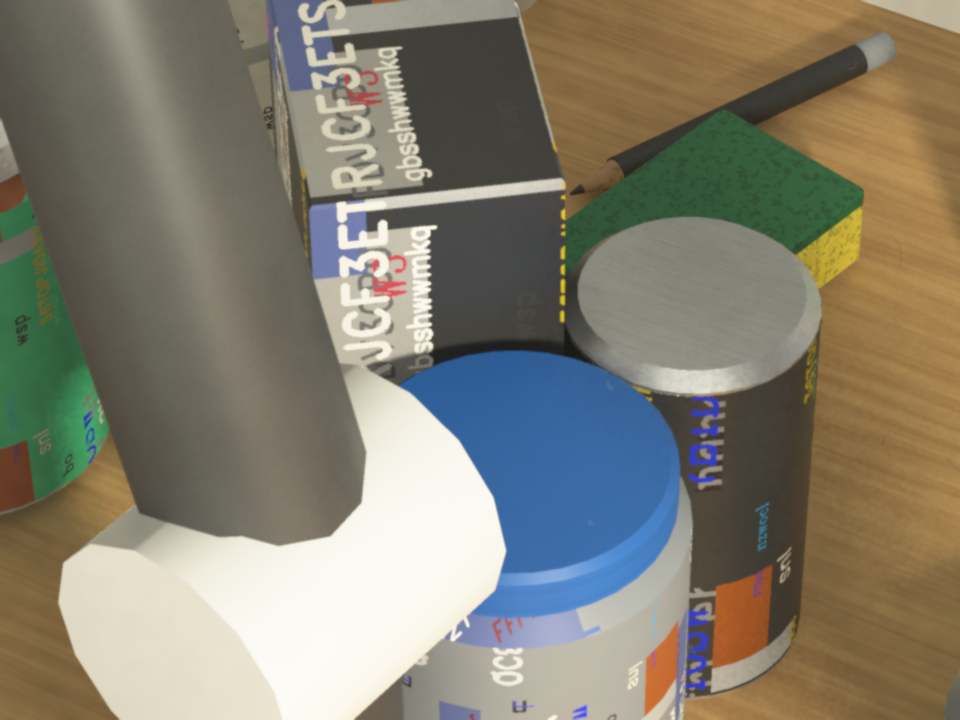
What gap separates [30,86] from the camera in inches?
29.09

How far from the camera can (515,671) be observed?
0.896 m

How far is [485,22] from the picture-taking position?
0.956 meters

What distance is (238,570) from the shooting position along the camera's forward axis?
0.789 metres

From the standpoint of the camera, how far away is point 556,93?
3.963 ft

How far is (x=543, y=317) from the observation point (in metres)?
0.941

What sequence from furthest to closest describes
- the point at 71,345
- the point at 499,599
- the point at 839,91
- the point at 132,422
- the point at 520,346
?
the point at 839,91
the point at 71,345
the point at 520,346
the point at 499,599
the point at 132,422

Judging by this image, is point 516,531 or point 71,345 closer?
point 516,531

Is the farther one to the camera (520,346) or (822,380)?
(822,380)

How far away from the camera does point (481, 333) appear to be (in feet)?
3.090

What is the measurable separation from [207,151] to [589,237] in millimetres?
375

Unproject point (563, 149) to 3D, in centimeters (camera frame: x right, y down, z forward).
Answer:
(2.6, -6.6, 118.8)

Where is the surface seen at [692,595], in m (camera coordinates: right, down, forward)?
(0.055, 0.061, 0.986)

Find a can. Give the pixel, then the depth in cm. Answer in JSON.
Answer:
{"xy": [725, 412], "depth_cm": 94.2}

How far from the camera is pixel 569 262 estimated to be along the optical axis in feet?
3.629

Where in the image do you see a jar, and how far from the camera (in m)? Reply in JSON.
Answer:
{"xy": [567, 547], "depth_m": 0.887}

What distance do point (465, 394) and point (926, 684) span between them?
17.7 centimetres

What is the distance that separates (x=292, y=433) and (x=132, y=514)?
45mm

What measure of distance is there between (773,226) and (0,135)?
9.84 inches
